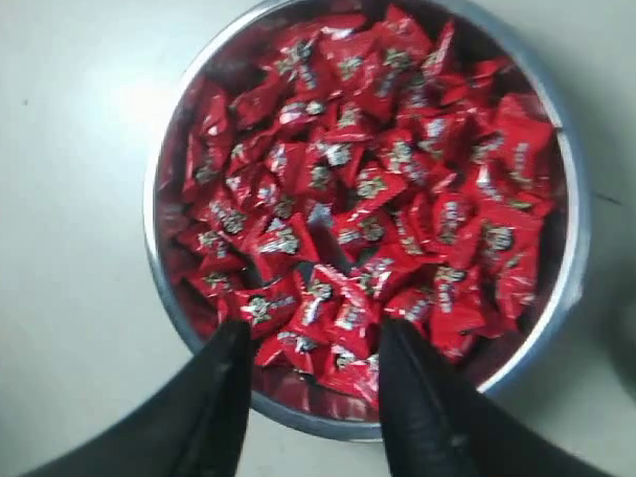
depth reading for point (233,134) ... 292 mm
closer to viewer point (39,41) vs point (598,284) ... point (598,284)
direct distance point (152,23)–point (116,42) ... 31 mm
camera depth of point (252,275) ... 309 mm
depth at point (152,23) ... 347 mm
